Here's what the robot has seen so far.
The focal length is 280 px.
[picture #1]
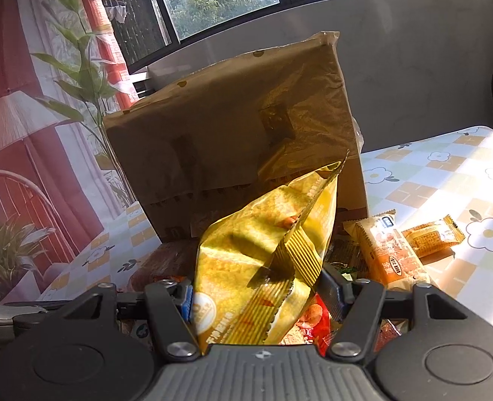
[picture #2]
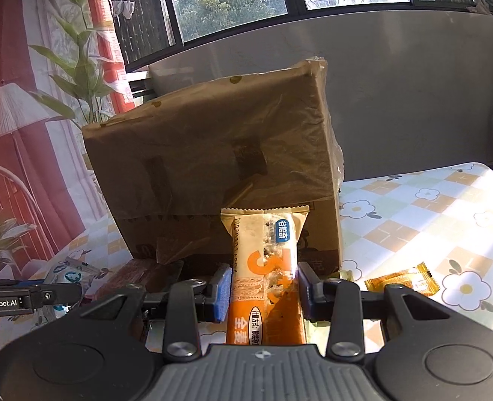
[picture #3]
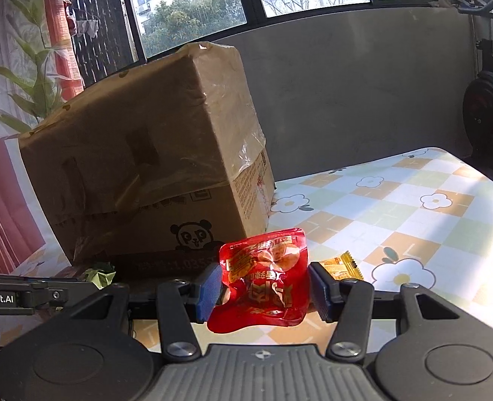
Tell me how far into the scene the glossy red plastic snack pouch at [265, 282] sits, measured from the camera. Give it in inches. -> approx. 5.1 inches
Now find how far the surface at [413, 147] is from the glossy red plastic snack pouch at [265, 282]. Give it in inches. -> approx. 66.0 inches
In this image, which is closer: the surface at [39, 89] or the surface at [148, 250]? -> the surface at [148, 250]
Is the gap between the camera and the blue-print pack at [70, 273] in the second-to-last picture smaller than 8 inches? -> no
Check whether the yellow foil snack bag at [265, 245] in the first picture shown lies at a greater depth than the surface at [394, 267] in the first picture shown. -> no
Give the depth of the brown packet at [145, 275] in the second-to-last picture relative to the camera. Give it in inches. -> approx. 12.6 inches
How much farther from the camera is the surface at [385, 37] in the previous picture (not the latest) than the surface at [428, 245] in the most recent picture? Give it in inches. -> 37.5 inches
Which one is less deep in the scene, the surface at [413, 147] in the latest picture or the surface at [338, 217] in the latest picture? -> the surface at [338, 217] in the latest picture
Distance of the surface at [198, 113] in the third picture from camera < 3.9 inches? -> no
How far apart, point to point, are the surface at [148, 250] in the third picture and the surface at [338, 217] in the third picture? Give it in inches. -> approx. 8.8 inches
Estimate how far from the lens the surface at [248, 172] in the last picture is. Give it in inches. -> approx. 12.2 inches
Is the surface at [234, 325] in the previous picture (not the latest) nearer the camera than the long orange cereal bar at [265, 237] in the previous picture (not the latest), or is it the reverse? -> the surface at [234, 325] in the previous picture (not the latest)
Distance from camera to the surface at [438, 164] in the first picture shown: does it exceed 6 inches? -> yes
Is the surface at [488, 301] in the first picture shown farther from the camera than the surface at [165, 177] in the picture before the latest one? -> no
